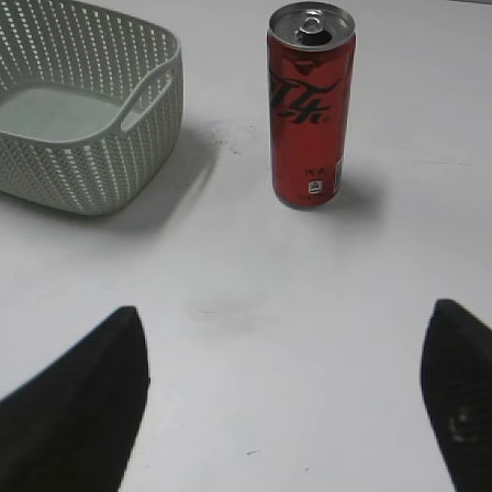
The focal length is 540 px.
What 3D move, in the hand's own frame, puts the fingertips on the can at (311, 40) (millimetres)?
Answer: That's 19mm to the right, 45mm up and 241mm forward.
